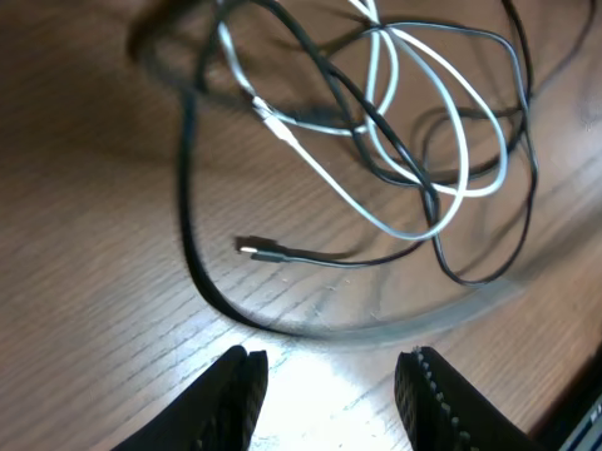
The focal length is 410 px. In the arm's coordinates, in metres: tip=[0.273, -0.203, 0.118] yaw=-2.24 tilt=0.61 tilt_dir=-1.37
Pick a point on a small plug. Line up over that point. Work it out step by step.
Small plug: pixel (256, 248)
Spot straight below the gripper: (228, 289)
Offset right in the picture: about 0.015 m
Offset up in the picture: about 0.021 m
Picture right, in the arm's axes = (cos(yaw), sin(yaw)) = (cos(-2.24), sin(-2.24)) = (-0.620, -0.784)
Picture up, in the arm's axes = (-sin(yaw), cos(yaw)) = (0.784, -0.620)
Move = offset right * picture right + offset up * picture up = 0.015 * (-0.620, -0.784) + 0.021 * (0.784, -0.620) = (0.007, -0.025) m
New position = tip + move = (0.273, -0.203) + (0.007, -0.025) = (0.280, -0.228) m
Length of the move = sqrt(0.007^2 + (-0.025)^2) = 0.026 m
Lined up before the move (within 0.02 m)? 0.026 >= 0.02, so no
